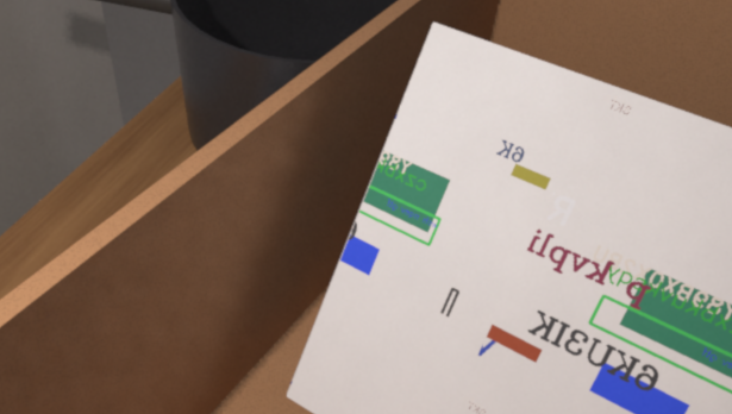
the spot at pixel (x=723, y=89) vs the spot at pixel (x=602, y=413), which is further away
The spot at pixel (x=723, y=89).
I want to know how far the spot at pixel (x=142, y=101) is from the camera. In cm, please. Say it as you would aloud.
Two hundred eleven centimetres.
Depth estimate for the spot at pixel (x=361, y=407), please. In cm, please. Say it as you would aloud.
Thirty-six centimetres.
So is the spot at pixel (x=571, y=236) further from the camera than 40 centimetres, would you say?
No.
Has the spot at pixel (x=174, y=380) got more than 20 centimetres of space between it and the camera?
Yes.
